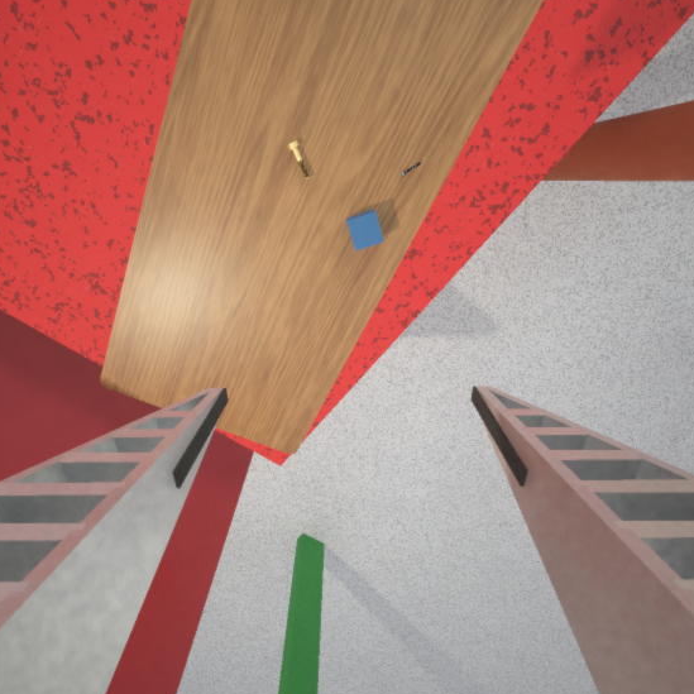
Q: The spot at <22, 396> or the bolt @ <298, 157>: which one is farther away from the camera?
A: the spot at <22, 396>
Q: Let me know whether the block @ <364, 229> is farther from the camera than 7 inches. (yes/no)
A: yes
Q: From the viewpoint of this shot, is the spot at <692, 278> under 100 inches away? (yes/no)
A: yes
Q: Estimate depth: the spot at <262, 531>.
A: around 69.8 inches
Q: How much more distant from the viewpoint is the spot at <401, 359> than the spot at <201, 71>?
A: around 41.7 inches
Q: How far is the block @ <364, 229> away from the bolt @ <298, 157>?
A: around 3.7 inches
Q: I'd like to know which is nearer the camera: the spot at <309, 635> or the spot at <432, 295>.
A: the spot at <432, 295>
